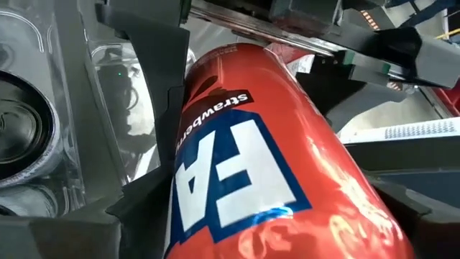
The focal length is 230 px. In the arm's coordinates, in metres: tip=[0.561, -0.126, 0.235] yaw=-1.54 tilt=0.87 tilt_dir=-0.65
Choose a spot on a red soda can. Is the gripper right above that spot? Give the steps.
Red soda can: at (272, 165)
Going straight down, the gripper lands at: (131, 185)
Gap right in the image ≈ -0.029 m, after correcting for the viewing angle (in raw pixels, the point is right of the landing spot)
Gap up in the image ≈ -0.004 m
Image right, in the arm's axes = (cos(yaw), sin(yaw)) = (cos(-1.54), sin(-1.54)) = (0.031, -1.000)
Image up, in the arm's axes = (-sin(yaw), cos(yaw)) = (1.000, 0.031)
Move = gap right × image right + gap up × image up = -0.029 × (0.031, -1.000) + (-0.004) × (1.000, 0.031) = (-0.005, 0.029) m
Goal = tip + move = (0.561, -0.126) + (-0.005, 0.029) = (0.556, -0.097) m
Distance to move = √((-0.005)² + 0.029²) = 0.029 m
Lined up (within 0.02 m)? 0.029 ≥ 0.02, so no
